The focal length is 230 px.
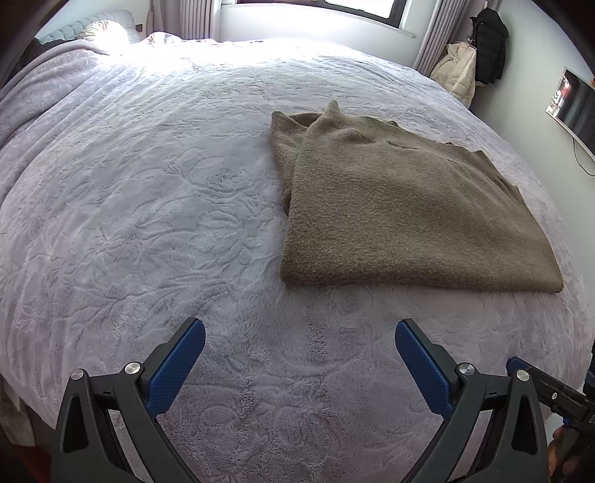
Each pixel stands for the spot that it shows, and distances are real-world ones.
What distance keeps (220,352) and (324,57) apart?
0.975 metres

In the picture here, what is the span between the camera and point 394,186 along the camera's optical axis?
192 millimetres

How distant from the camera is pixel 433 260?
156 millimetres

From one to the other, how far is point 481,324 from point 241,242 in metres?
0.198

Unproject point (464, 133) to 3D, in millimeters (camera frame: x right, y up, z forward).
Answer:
(390, 283, 381)

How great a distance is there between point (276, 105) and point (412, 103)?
328 mm

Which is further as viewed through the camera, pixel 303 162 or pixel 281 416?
pixel 303 162

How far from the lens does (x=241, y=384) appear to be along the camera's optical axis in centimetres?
10.6

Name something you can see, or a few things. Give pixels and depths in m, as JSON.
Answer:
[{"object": "bed", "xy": [149, 208], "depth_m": 0.164}, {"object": "brown sweater", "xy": [402, 208], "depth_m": 0.181}]

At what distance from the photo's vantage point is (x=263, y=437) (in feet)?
0.300

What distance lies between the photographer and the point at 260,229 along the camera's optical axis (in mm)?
166

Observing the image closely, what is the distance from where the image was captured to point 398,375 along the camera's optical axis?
4.46 inches

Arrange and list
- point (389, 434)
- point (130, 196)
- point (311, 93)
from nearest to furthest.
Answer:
1. point (389, 434)
2. point (130, 196)
3. point (311, 93)

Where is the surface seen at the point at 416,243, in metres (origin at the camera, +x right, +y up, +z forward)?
(0.092, 0.008, 0.163)

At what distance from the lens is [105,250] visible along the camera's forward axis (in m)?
0.134

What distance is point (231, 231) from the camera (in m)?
0.161

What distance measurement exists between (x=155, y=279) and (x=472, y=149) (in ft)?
1.872

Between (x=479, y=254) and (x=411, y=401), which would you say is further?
(x=479, y=254)
